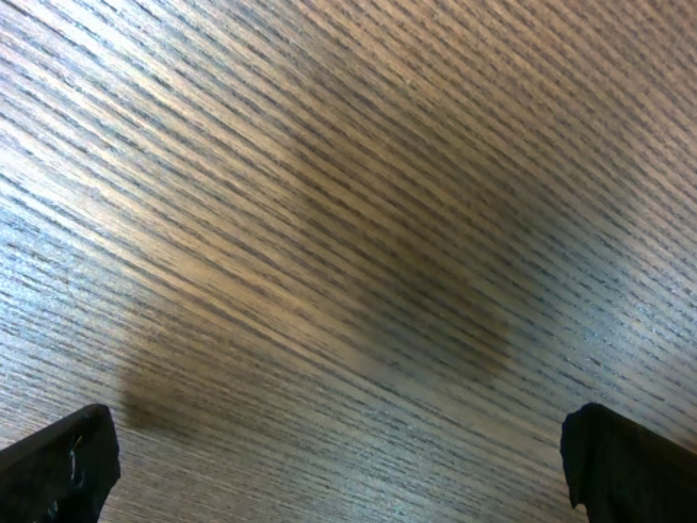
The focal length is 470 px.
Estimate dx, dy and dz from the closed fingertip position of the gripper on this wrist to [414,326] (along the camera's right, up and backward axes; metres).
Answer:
(0.015, 0.020, -0.007)

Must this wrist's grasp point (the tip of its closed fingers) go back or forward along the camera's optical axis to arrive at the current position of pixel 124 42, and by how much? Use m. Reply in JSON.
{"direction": "back", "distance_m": 0.017}

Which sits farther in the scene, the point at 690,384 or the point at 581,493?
the point at 690,384

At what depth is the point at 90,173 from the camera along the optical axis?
8.5 cm

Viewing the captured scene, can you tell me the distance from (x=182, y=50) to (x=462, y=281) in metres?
0.069

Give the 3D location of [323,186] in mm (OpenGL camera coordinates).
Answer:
(-5, 14, -90)

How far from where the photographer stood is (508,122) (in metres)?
0.089

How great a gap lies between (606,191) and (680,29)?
1.23 inches

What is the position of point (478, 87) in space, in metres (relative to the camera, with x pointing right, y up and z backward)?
(0.024, 0.032, -0.086)

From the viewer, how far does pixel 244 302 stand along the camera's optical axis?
9.6 centimetres

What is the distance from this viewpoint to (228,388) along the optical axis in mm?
103

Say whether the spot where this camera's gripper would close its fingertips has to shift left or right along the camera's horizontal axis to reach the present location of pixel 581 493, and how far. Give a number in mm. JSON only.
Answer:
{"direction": "right", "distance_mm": 47}

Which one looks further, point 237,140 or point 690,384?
point 690,384

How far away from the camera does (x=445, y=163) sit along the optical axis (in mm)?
90

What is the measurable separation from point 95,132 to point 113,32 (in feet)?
0.056

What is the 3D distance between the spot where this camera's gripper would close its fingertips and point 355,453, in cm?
2.1

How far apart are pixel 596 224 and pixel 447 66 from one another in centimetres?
4.5

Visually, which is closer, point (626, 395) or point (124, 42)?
point (124, 42)

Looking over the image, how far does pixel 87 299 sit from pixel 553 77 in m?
0.099

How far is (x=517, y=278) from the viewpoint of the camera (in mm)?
100

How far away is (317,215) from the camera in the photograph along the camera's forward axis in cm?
9.1

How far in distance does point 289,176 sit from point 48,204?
4.5 centimetres

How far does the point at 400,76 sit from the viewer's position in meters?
0.084

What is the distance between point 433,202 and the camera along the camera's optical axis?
0.304 feet

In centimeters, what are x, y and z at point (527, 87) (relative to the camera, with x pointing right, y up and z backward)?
(3.3, 3.2, -8.7)
